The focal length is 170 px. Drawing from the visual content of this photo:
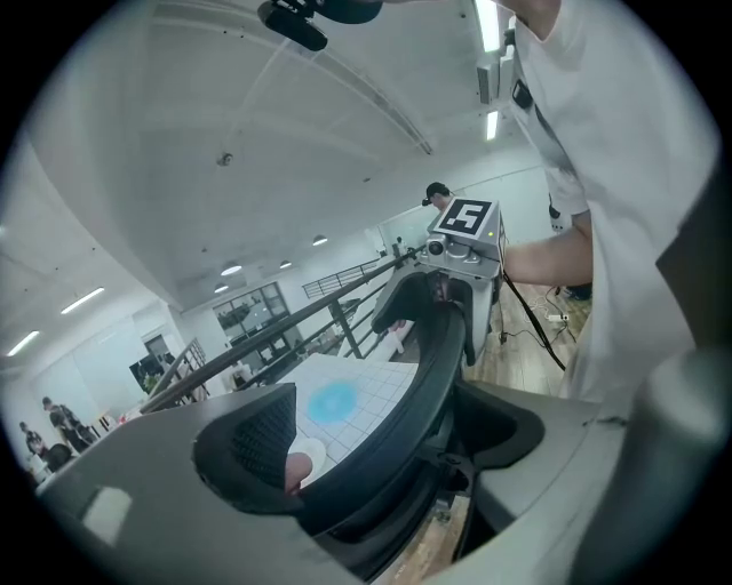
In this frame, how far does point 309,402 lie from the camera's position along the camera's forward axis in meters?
0.63

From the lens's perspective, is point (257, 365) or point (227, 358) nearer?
point (227, 358)

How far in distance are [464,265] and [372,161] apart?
4726mm

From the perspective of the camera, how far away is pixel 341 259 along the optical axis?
6.43 m

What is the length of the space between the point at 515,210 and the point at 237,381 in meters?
10.21

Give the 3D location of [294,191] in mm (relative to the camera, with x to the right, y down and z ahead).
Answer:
(-1727, -2337, 3418)

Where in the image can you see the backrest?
[427,383]

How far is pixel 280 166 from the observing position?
2.51 m

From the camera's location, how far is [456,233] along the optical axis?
0.589ft

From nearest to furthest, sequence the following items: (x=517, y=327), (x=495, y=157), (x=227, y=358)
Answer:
(x=227, y=358)
(x=517, y=327)
(x=495, y=157)

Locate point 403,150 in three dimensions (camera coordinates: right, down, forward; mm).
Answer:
(810, -3582, 3543)

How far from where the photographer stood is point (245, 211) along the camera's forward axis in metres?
3.09

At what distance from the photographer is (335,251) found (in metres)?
6.38

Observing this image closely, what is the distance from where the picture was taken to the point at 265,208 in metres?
3.40

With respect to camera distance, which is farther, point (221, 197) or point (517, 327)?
point (221, 197)

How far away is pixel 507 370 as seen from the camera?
1124 millimetres

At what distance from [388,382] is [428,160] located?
219.38 inches

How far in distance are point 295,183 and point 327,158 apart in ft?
2.86
